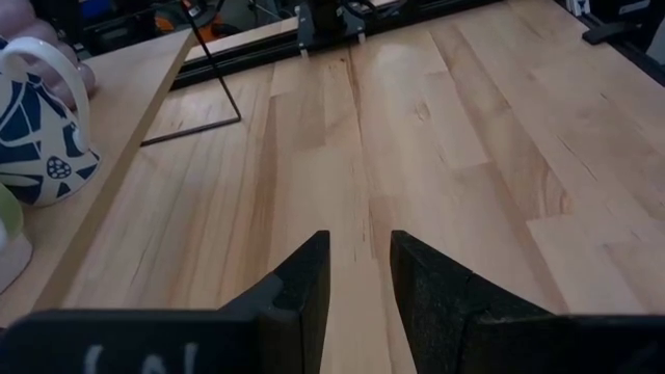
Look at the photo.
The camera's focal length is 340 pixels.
### Rotate the picture 90 degrees clockwise: which edge, top or bottom, is the handle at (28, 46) now closer to?
Top.

### Would the handle sit on the right once the photo is rotated through 180 degrees?
Yes.

